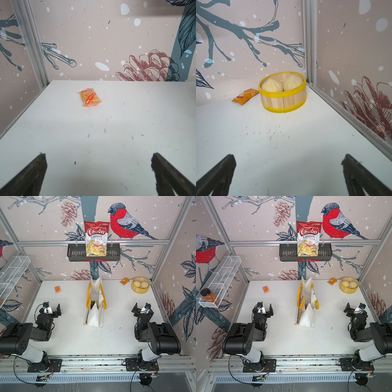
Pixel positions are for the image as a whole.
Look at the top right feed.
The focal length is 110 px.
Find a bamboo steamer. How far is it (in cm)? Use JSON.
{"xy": [283, 101], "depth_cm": 32.6}
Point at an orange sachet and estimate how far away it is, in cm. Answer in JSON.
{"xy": [245, 96], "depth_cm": 42.7}
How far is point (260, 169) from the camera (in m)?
0.213
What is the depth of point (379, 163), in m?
0.196
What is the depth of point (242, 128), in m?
0.311
